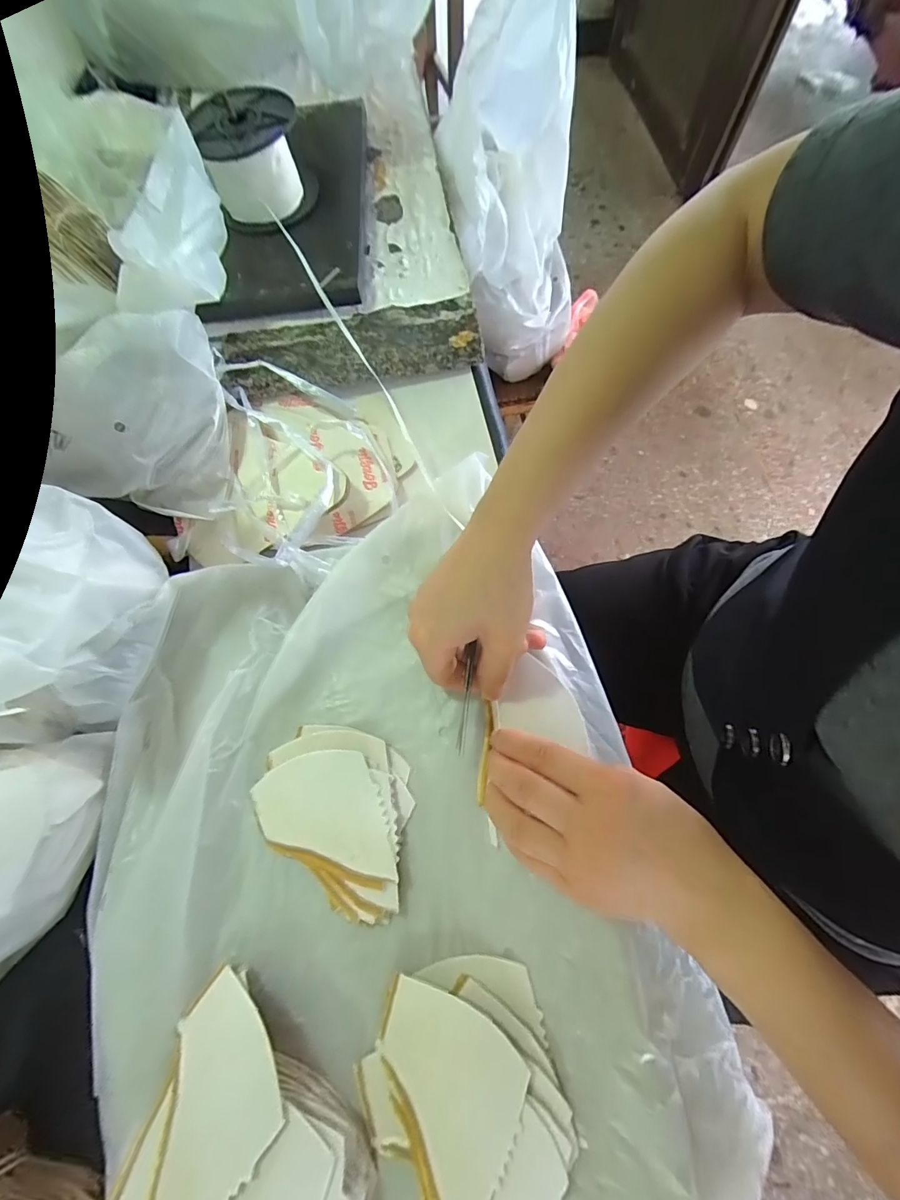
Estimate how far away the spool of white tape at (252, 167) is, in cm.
41.4
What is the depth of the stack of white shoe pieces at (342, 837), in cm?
28.4
